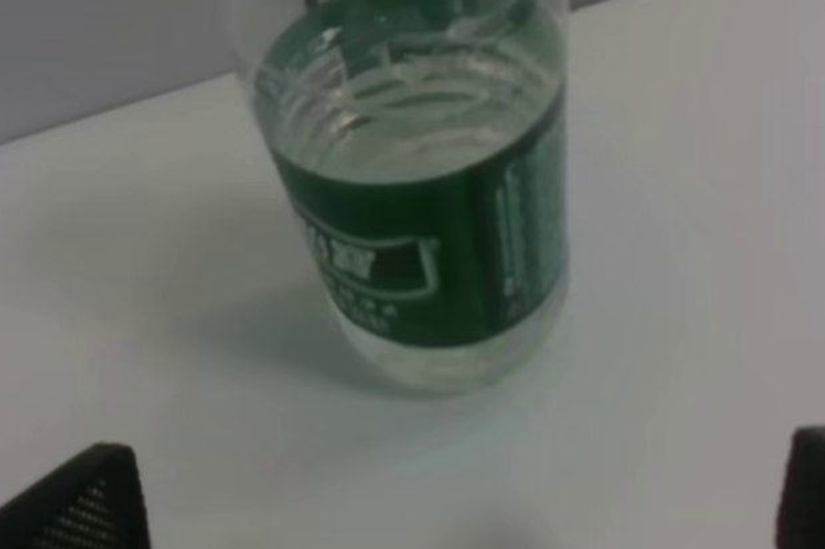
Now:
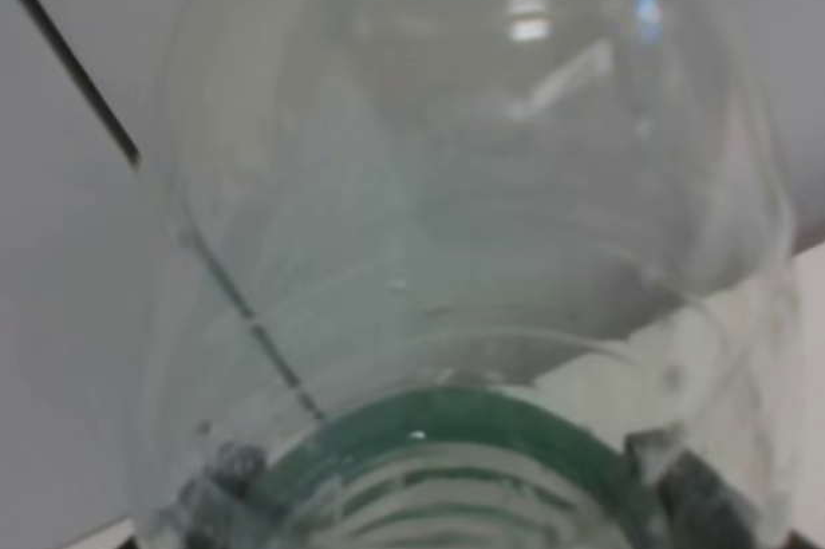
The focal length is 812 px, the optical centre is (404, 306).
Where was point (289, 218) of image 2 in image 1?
out of view
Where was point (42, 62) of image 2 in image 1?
out of view
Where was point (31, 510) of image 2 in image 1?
[20, 100]
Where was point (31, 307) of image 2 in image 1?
out of view
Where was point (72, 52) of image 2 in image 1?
out of view
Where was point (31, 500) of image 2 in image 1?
[20, 88]
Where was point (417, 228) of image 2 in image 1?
out of view
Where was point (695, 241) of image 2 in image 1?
out of view
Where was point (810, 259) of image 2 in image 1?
out of view
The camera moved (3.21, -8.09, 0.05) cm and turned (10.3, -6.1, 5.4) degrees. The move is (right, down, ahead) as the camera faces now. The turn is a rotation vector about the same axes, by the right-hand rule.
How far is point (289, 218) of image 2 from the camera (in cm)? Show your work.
In image 1: out of view, so can't triangulate
Depth by eye ≈ 26.9 cm
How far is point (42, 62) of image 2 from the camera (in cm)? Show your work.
In image 1: out of view, so can't triangulate
Depth by eye ≈ 21.1 cm
